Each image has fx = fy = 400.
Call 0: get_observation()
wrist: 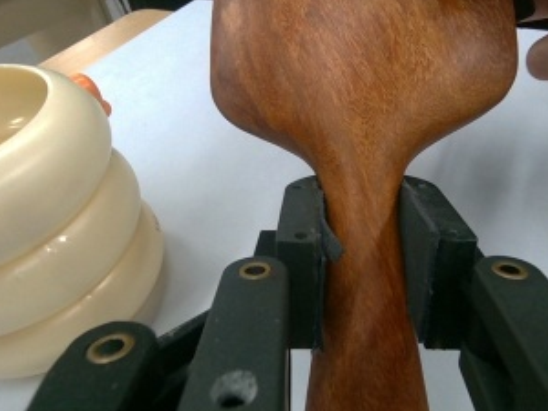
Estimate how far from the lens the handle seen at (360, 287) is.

approximately 80 millimetres

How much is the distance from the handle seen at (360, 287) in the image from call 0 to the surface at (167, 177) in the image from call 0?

approximately 211 millimetres

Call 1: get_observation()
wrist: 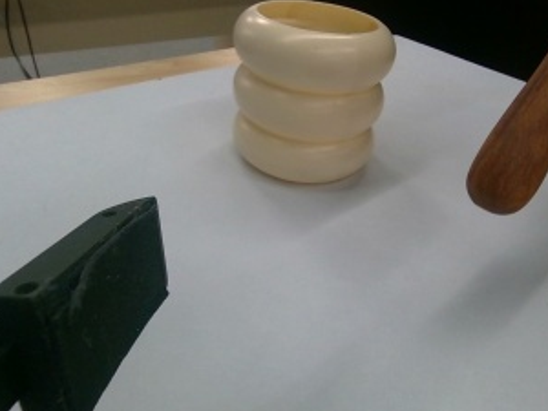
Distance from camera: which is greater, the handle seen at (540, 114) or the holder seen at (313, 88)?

the holder

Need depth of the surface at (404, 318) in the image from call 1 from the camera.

approximately 193 millimetres

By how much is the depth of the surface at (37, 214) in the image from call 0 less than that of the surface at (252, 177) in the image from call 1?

145 millimetres

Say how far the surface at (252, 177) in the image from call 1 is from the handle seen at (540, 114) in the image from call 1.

approximately 178 millimetres

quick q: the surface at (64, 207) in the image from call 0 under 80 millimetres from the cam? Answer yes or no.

no

